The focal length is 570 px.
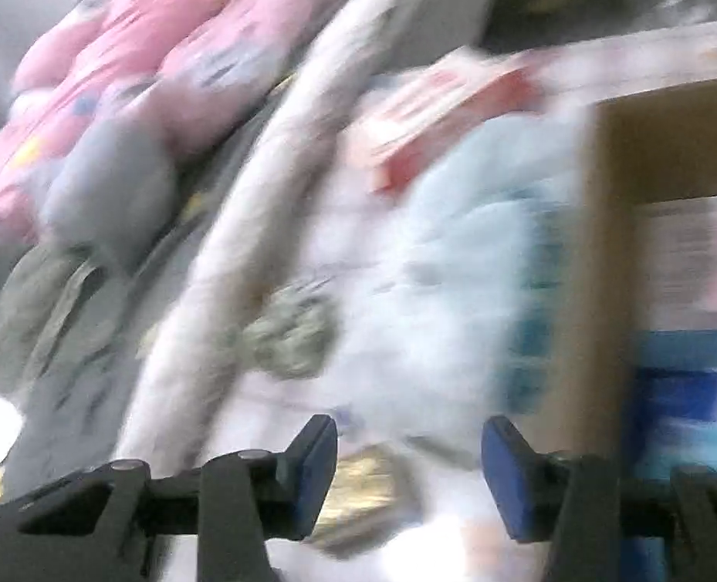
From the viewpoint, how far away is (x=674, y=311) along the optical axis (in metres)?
0.314

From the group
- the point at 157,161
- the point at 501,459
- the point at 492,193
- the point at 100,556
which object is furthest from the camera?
the point at 157,161

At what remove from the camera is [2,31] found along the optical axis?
3.011 m

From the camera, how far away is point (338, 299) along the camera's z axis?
21.11 inches

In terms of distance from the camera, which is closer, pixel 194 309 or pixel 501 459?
pixel 501 459

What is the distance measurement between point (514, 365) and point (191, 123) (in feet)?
2.091

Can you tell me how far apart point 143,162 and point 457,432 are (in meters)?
0.585

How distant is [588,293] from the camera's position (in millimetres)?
253

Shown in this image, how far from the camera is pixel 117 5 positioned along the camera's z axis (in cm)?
136.1

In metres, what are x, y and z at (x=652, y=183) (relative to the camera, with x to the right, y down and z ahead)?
(0.200, -0.075, 0.354)

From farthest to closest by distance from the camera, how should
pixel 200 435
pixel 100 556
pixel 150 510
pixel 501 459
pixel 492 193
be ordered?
pixel 200 435
pixel 492 193
pixel 501 459
pixel 150 510
pixel 100 556

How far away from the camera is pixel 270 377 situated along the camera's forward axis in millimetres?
521

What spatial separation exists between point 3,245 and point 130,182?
18.60 inches

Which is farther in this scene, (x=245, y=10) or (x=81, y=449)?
(x=245, y=10)

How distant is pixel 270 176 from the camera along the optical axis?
2.054 ft

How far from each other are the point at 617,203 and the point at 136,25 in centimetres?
133.5

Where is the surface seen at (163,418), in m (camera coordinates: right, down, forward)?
(-0.180, 0.115, 0.500)

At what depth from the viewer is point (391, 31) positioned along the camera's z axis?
32.11 inches

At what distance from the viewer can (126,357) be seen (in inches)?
23.25

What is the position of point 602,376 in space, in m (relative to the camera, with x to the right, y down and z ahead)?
(0.115, 0.041, 0.254)

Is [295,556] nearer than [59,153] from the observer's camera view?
Yes

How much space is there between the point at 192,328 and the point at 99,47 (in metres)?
1.138

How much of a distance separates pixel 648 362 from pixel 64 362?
697 millimetres
